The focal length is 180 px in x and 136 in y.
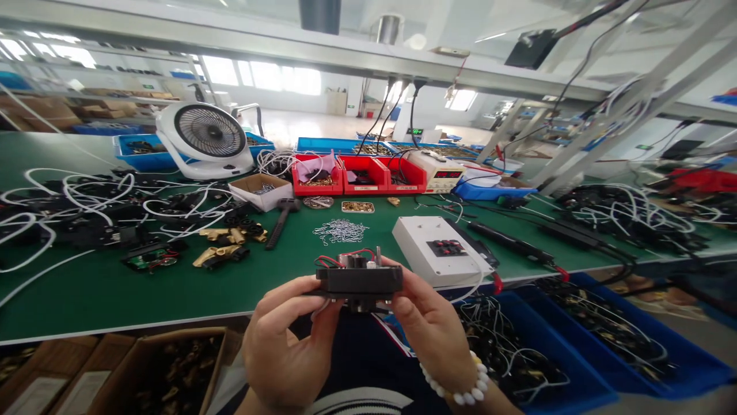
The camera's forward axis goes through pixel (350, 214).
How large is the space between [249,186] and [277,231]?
27.7 centimetres

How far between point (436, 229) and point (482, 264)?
124 mm

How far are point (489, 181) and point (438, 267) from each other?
583 mm

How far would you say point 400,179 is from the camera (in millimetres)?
783

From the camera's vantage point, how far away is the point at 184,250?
14.30 inches

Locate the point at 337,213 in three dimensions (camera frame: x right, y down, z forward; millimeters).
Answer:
(-40, -5, 562)

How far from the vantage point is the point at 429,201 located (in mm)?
688

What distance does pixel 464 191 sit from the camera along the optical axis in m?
0.72

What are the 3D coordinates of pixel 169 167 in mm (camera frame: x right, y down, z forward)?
(-648, -221, 648)

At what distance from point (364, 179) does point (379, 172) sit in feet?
0.25

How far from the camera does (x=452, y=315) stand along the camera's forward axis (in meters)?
0.16

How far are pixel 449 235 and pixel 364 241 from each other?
0.639ft

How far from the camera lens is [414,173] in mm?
718

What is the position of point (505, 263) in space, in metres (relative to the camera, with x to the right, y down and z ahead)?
(0.389, 0.164, 0.456)

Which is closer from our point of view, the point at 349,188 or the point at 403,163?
the point at 349,188

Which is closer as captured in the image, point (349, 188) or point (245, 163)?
point (349, 188)

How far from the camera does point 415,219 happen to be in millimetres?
454

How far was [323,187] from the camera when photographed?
60.9 cm

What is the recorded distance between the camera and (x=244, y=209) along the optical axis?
0.49m

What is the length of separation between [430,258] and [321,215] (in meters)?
0.33
